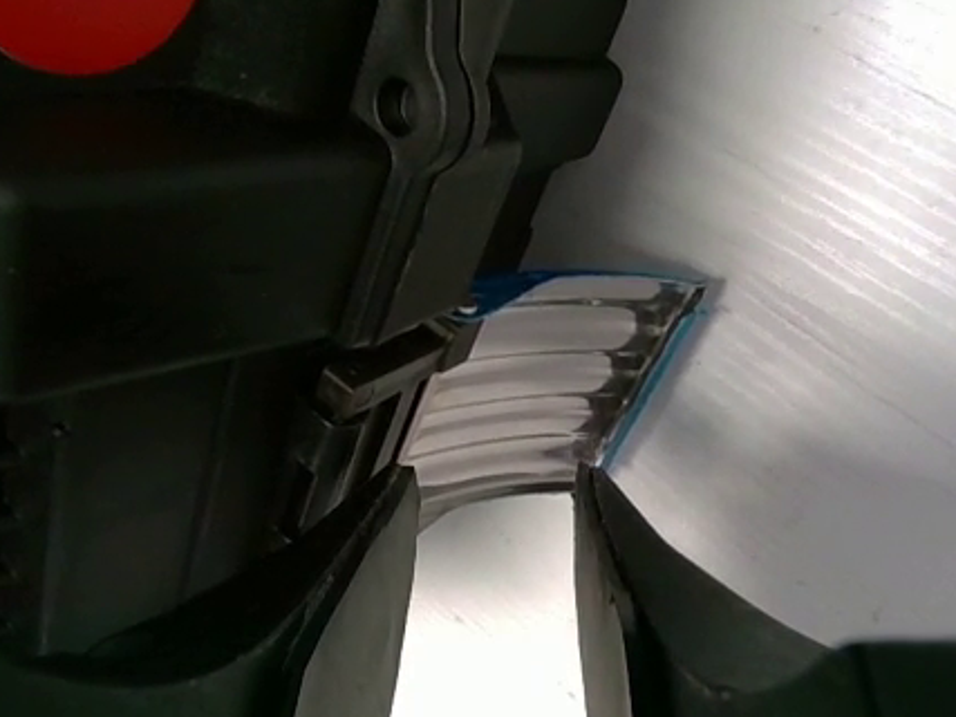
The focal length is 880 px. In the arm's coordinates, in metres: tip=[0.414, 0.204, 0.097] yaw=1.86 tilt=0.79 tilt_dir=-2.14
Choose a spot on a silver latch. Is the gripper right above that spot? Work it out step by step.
Silver latch: at (542, 375)
Going straight down, the gripper lands at: (691, 367)
Error right in the image: about -0.019 m
Error up in the image: about 0.005 m
Image right, in the arm's axes = (cos(yaw), sin(yaw)) = (cos(1.86), sin(1.86)) = (-0.285, 0.958)
Image up, in the arm's axes = (-sin(yaw), cos(yaw)) = (-0.958, -0.285)
Move = error right * image right + error up * image up = -0.019 * (-0.285, 0.958) + 0.005 * (-0.958, -0.285) = (0.001, -0.020) m
Target = tip + move = (0.414, 0.204) + (0.001, -0.020) = (0.415, 0.184) m
Distance to move = sqrt(0.001^2 + (-0.020)^2) = 0.02002 m
Lined up (within 0.02 m)? 0.02002 >= 0.02, so no
